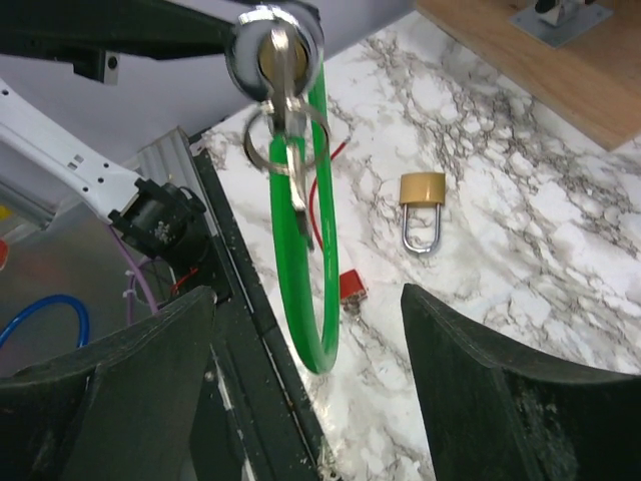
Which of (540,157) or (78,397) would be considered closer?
(78,397)

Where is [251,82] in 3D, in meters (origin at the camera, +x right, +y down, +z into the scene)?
(-0.017, -0.038, 0.093)

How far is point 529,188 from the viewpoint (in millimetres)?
478

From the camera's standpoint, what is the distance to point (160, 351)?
0.10m

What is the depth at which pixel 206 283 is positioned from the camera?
0.55m

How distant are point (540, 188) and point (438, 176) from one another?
12.1cm

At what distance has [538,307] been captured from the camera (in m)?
0.41

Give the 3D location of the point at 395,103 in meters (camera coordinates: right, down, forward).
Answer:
(0.112, -0.216, 0.611)

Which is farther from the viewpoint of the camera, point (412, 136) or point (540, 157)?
point (412, 136)

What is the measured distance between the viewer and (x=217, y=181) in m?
0.65

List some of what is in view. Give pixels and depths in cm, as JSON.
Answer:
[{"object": "brass padlock", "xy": [422, 190], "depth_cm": 50.1}, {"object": "key", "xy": [277, 50], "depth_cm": 8.9}]

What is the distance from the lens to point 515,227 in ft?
1.51

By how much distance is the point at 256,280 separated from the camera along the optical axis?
54.0cm

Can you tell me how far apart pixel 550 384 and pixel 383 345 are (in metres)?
0.40

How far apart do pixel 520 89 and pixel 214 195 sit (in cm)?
48.4

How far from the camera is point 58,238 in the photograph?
69.2 centimetres

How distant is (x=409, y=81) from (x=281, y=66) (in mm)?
594

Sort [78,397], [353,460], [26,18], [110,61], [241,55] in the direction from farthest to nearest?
[353,460]
[110,61]
[26,18]
[241,55]
[78,397]
